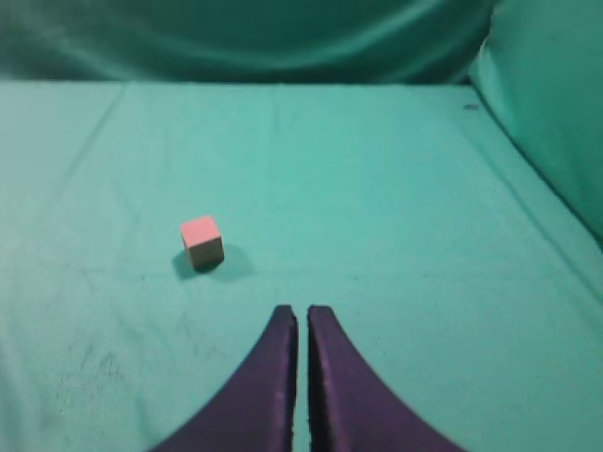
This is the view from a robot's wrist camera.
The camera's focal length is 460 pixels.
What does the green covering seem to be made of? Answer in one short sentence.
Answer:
It seems to be made of fabric.
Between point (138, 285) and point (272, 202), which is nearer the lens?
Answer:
point (138, 285)
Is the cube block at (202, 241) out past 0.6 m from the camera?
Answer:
no
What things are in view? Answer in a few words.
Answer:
A small reddish block, green cloth, gripper fingers
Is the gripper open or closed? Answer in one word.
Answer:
Closed
